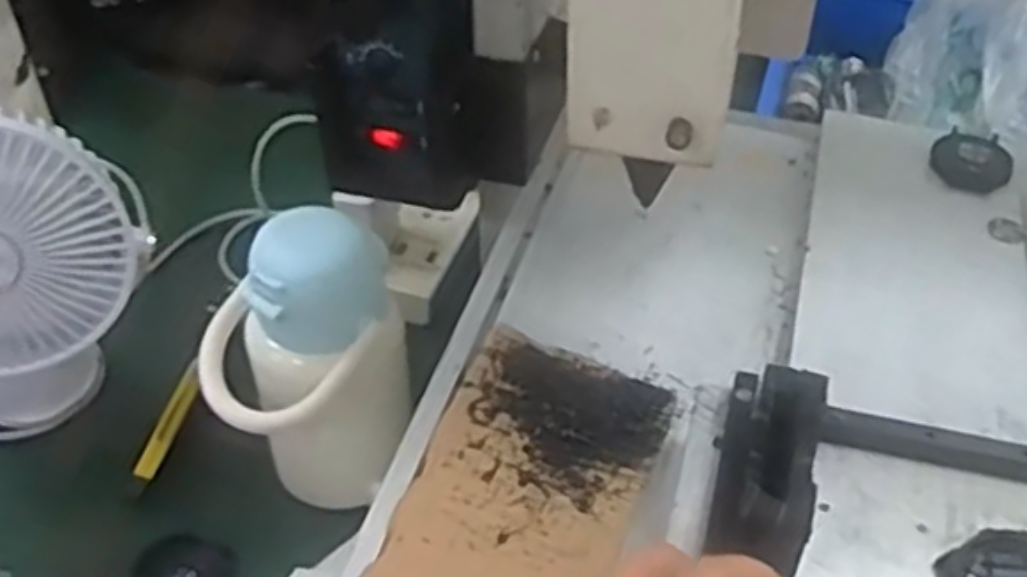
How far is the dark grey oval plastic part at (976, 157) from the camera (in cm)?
62.6
